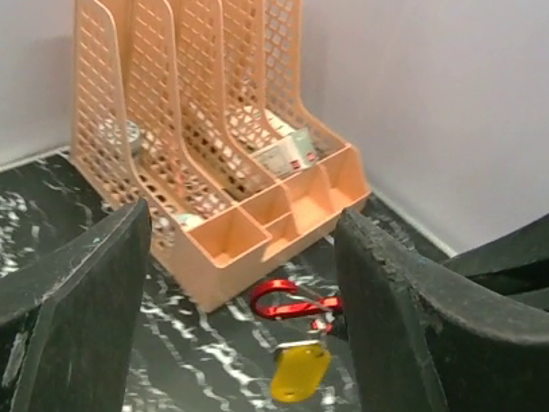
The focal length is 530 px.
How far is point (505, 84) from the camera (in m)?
0.711
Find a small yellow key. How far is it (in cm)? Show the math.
Pixel: (302, 361)
Opposite edges: (275, 371), (324, 371)
Apparent size = 324 - 275 = 49 px
Actual size ≈ 2.3 cm
Depth = focal length * actual size / apparent size = 530 * 2.3 / 49 = 24.9 cm
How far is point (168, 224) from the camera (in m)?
0.629
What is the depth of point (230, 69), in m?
0.831
